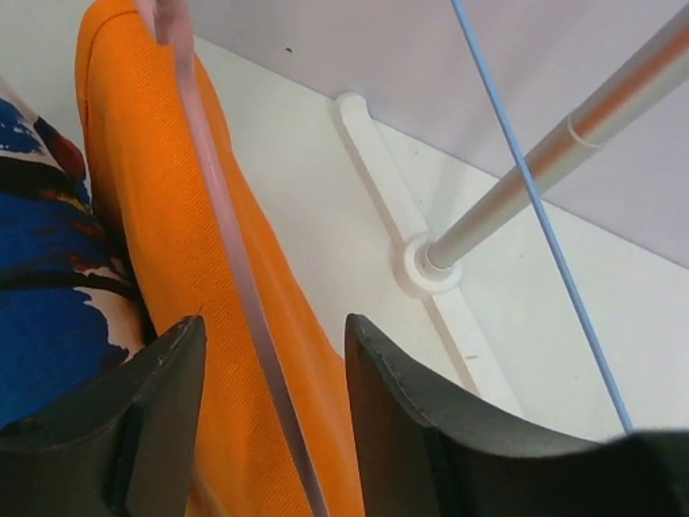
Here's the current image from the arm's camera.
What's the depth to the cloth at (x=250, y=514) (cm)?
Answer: 18.8 centimetres from the camera.
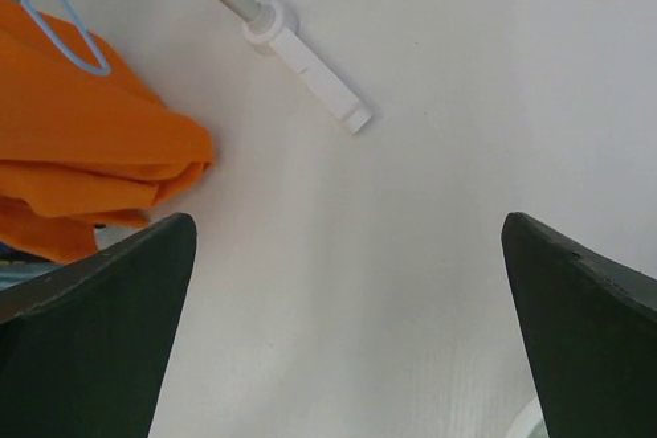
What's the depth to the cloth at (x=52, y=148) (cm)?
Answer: 38.0 centimetres from the camera.
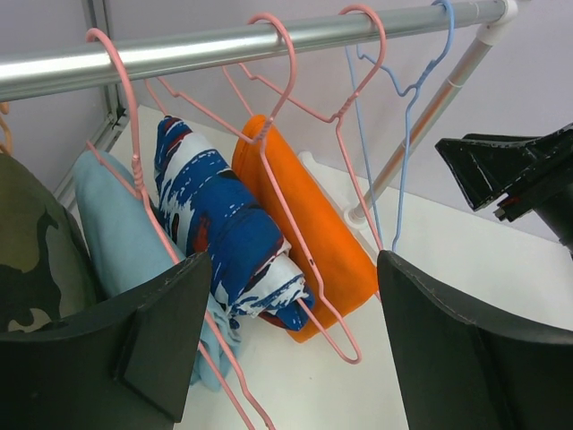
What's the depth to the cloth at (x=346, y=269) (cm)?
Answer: 38.9 centimetres from the camera.
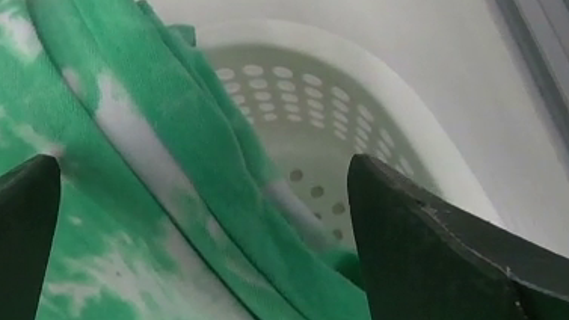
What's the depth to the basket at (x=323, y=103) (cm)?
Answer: 23.8 centimetres from the camera.
